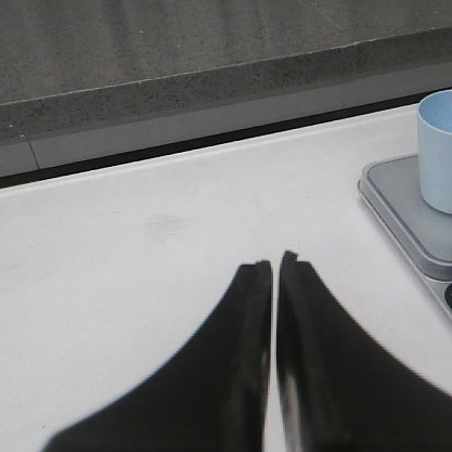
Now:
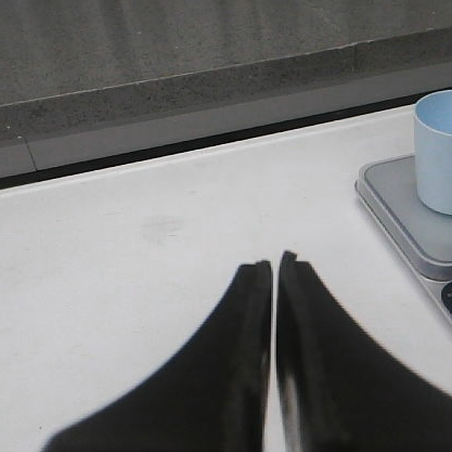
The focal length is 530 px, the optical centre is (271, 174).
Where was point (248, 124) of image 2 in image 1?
[250, 123]
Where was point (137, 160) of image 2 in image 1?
[139, 159]
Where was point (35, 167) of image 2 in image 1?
[37, 166]
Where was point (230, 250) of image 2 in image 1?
[233, 250]
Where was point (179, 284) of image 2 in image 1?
[181, 283]
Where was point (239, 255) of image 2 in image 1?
[240, 254]
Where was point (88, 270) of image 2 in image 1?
[90, 269]
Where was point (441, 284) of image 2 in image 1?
[445, 284]
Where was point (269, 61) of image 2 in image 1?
[271, 60]
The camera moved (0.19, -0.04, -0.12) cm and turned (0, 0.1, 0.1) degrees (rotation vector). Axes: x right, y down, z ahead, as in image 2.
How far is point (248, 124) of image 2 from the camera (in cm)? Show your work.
In image 1: (250, 123)
Lens distortion: small
Without the rotation = (250, 123) rotated by (0, -0.1, -0.1) degrees = (249, 123)
Disparity in x = 249 - 248 = 1 px, too small to triangulate
Depth by eye ≈ 63.5 cm
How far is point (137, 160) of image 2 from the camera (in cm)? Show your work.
In image 1: (139, 159)
Lens distortion: small
Without the rotation = (139, 159) rotated by (0, -0.1, -0.1) degrees = (138, 159)
Disparity in x = 138 - 137 = 1 px, too small to triangulate
Depth by eye ≈ 62.2 cm
